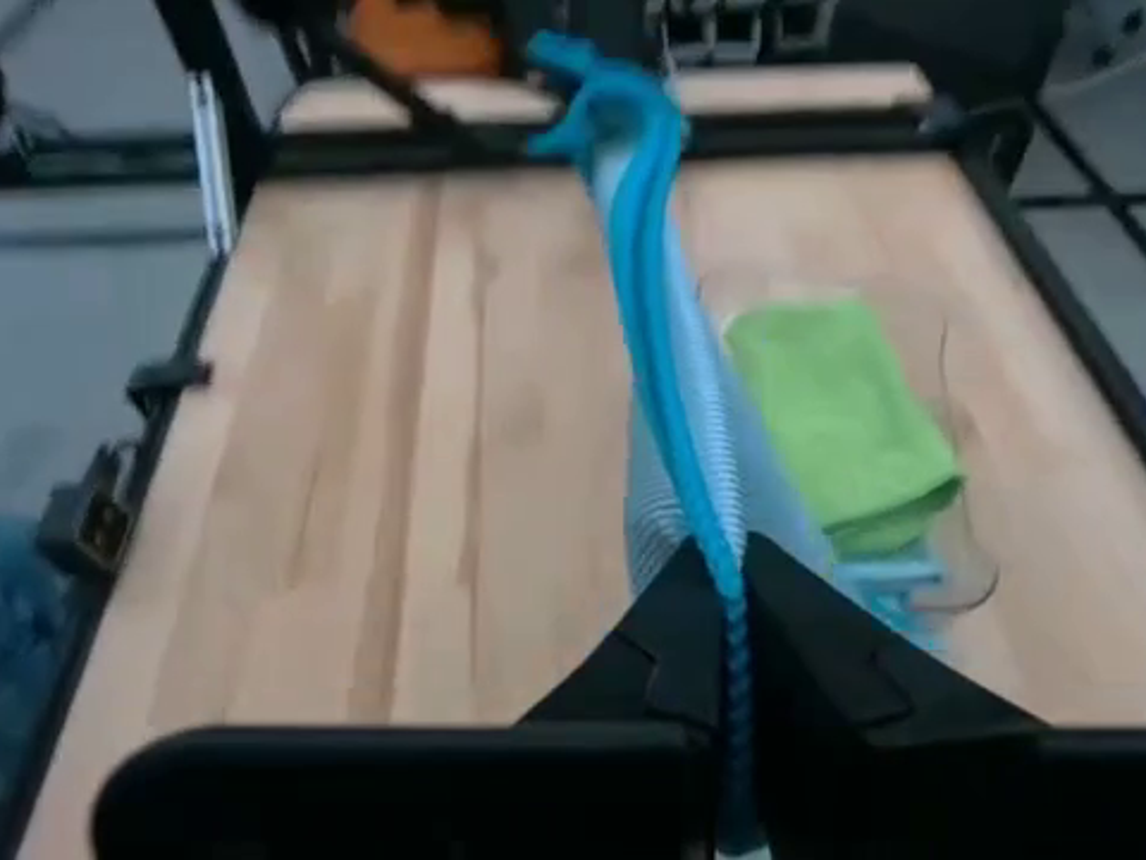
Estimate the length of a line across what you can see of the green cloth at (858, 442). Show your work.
Actual span: about 17.1 cm
Opposite edges: (778, 304), (914, 537)
Apparent span = sqrt((914 - 778)^2 + (537 - 304)^2) = 270 px
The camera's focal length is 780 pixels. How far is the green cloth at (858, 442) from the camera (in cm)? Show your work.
Distance from the camera = focal length * actual span / apparent span = 780 * 17.1 / 270 = 49.4 cm
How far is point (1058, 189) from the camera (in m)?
2.41
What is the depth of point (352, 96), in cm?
83.8
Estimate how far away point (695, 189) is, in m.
0.78
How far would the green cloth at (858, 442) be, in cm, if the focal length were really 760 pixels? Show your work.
Distance from the camera = focal length * actual span / apparent span = 760 * 17.1 / 270 = 48.1 cm
